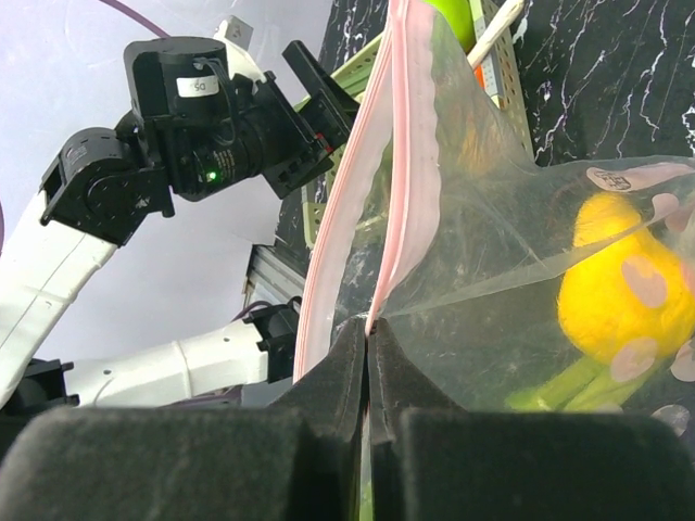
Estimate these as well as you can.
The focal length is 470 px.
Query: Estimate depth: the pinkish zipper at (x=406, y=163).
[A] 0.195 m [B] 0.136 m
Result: [B] 0.136 m
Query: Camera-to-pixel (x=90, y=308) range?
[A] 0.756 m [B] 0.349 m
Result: [A] 0.756 m
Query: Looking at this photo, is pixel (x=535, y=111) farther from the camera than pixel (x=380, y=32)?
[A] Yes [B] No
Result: [B] No
